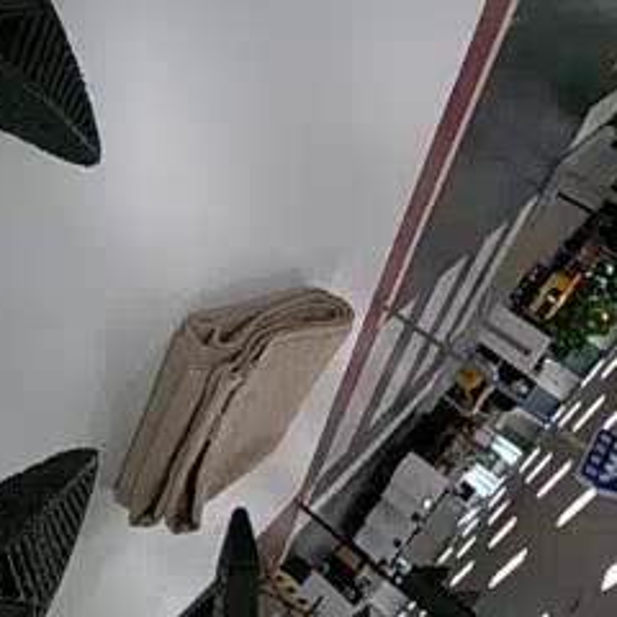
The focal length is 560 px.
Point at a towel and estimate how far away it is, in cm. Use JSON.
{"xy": [227, 397], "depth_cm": 38.4}
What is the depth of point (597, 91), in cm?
535.1
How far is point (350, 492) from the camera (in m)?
6.730
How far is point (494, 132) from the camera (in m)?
3.516
